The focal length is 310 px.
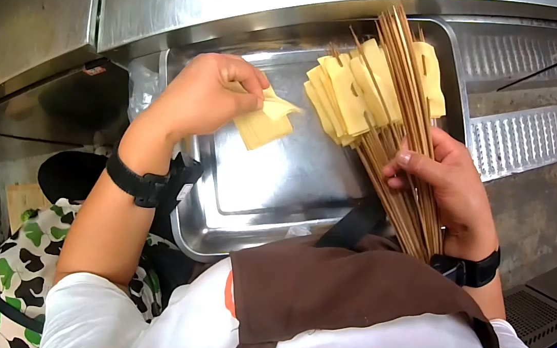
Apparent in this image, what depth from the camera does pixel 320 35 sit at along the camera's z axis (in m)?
0.45

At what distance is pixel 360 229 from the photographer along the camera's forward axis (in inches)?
12.74

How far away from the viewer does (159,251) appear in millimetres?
657

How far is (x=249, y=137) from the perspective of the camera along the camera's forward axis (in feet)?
1.29

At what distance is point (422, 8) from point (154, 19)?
34.1 centimetres

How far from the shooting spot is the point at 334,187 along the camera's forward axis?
1.382 ft

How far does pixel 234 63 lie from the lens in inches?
11.39

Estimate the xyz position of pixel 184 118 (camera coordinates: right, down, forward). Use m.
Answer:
(-0.083, -0.048, 0.266)

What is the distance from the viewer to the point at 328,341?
17.9cm

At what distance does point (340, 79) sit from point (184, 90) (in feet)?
0.55

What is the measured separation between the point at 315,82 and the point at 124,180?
238 mm

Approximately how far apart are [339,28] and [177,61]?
0.846 feet

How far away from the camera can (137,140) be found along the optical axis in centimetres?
26.3

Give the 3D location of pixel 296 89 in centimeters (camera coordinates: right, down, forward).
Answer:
(2.4, -11.1, 40.2)

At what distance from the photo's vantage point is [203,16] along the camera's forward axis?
0.996 ft

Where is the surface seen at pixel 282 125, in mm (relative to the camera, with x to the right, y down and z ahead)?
(4, -61, 392)
